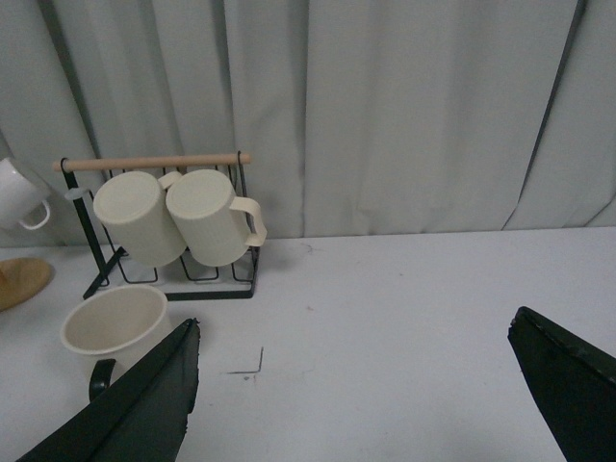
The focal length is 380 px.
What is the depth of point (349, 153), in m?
0.532
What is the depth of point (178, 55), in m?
0.451
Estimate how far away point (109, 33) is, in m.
0.437
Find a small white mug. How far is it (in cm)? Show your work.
Pixel: (129, 202)
Opposite edges: (124, 174), (151, 265)
Span in pixels = sqrt((151 - 124)**2 + (265 - 174)**2) = 95 px
Physical span ~ 11.4 cm
Depth = focal length * physical span / span in pixels = 380 * 11.4 / 95 = 45.6 cm
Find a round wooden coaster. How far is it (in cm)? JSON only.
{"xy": [24, 276], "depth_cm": 54.8}
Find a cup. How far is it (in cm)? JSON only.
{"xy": [24, 192], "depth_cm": 46.1}
